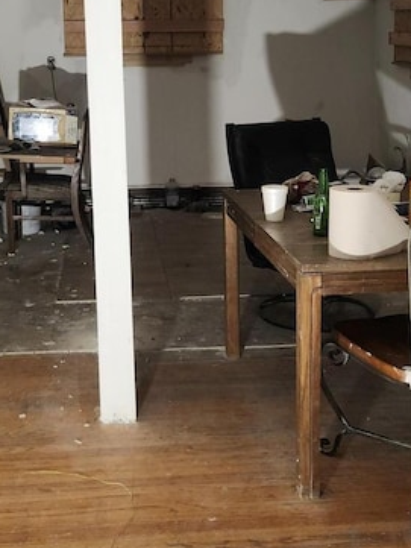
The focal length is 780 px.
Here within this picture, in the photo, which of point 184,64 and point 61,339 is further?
point 184,64

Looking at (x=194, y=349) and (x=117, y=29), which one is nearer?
(x=117, y=29)

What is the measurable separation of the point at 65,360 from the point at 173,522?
122 centimetres

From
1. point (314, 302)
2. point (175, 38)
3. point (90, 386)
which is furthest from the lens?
point (175, 38)

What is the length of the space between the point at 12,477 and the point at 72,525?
34cm

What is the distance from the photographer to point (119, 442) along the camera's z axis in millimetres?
2780

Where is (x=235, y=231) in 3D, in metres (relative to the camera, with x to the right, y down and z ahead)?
(0.12, -0.18, 3.24)

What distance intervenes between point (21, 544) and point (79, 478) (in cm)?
33

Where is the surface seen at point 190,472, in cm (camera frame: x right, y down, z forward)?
(-5, 62, 260)

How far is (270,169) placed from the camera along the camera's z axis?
371 cm

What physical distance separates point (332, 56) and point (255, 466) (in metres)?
4.27

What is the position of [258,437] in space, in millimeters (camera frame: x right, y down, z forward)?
(181, 555, 2812)

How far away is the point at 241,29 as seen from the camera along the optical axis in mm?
5944

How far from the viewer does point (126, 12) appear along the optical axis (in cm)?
578

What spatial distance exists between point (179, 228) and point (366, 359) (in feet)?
10.9

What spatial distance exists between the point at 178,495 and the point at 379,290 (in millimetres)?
879

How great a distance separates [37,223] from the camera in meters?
5.45

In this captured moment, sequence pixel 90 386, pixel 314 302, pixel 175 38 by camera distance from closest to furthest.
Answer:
pixel 314 302, pixel 90 386, pixel 175 38

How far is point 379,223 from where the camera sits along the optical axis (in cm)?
226

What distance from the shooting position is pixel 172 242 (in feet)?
17.1

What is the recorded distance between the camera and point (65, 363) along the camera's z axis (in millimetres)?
3382

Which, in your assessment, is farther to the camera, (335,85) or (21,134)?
(335,85)

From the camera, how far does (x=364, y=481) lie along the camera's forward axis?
2562mm
